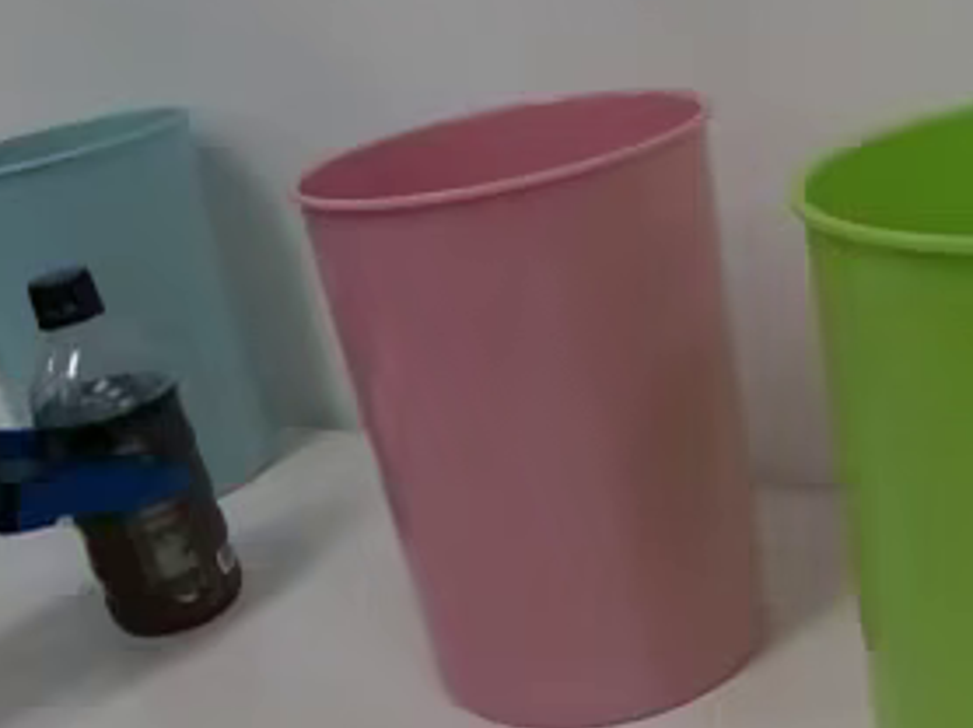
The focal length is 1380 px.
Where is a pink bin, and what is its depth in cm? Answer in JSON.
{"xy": [537, 355], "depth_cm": 44.9}
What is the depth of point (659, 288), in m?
0.457
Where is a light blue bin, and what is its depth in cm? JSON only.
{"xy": [127, 197], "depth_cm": 74.2}
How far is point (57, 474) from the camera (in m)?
0.589
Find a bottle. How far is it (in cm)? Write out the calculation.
Location: (92, 386)
Endpoints: (53, 275), (191, 623)
Size in the image = sqrt((191 - 53)^2 + (623 - 275)^2) = 374 px
Physical size ≈ 17.3 cm
Depth = focal length * physical size / size in the image = 1380 * 17.3 / 374 = 63.8 cm
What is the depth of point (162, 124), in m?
0.783
